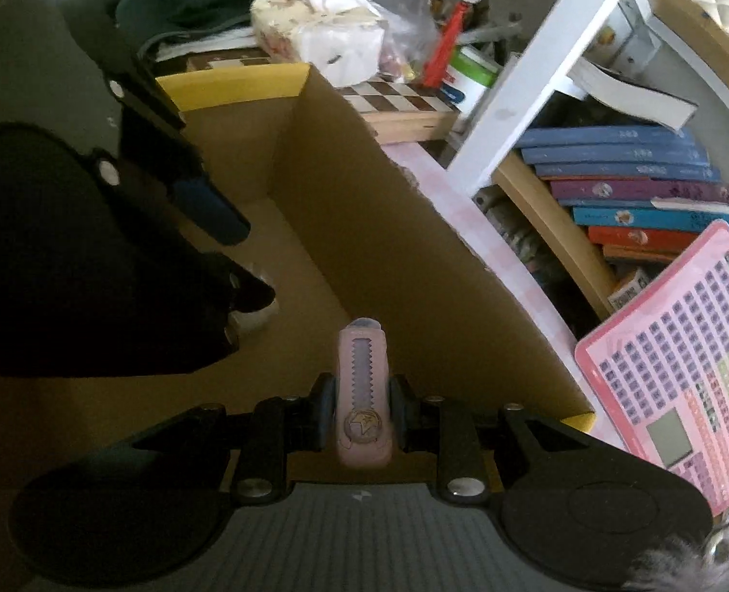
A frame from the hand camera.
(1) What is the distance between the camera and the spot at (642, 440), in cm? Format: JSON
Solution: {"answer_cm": 26.8}
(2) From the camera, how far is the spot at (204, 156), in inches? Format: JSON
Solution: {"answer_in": 7.8}
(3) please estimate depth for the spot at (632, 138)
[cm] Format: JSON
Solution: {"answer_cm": 27.9}
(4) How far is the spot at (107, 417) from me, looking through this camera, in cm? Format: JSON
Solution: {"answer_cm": 15.6}
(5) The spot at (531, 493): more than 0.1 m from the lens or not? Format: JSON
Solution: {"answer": false}
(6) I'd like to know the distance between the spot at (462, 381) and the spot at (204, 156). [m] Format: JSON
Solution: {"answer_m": 0.199}
